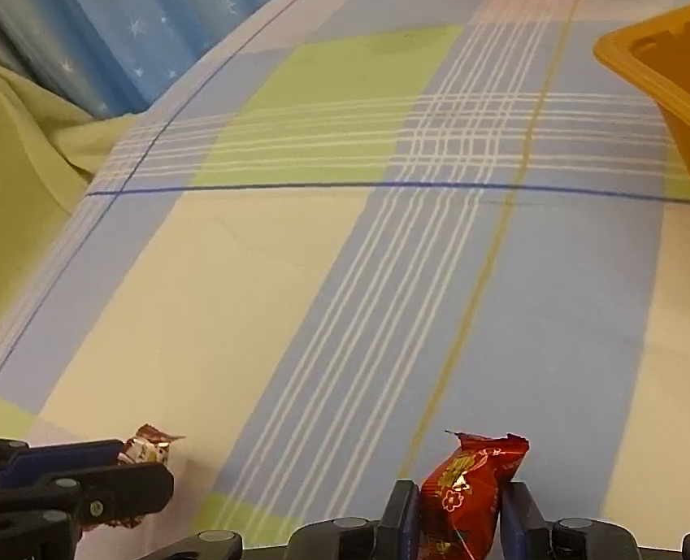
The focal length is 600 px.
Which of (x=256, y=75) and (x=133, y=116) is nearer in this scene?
(x=256, y=75)

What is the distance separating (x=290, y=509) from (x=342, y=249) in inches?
5.12

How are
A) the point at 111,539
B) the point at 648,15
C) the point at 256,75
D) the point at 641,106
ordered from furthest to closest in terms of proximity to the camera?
the point at 256,75, the point at 648,15, the point at 641,106, the point at 111,539

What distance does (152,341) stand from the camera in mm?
311

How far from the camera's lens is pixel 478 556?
0.124 metres

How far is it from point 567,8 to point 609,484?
0.344 meters

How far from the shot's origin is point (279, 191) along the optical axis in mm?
352

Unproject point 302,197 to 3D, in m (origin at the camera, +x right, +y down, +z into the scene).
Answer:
(-0.024, -0.046, 0.339)

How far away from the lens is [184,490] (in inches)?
9.43

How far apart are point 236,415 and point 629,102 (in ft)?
0.825

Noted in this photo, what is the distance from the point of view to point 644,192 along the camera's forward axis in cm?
24.7

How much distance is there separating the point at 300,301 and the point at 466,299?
81 mm

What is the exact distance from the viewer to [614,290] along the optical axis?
22.1 centimetres

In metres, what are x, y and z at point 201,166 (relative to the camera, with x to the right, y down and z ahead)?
(-0.101, -0.080, 0.412)

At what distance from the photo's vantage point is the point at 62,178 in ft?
3.854

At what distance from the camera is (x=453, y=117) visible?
335 millimetres

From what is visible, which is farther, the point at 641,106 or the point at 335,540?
the point at 641,106

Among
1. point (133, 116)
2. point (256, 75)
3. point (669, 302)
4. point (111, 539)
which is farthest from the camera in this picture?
point (133, 116)

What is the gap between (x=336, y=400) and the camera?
0.239 metres

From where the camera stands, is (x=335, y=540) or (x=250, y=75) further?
(x=250, y=75)

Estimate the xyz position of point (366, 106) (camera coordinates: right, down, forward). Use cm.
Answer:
(1.1, -11.0, 37.7)

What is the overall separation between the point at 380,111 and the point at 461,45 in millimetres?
83

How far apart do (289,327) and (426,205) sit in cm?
8.8
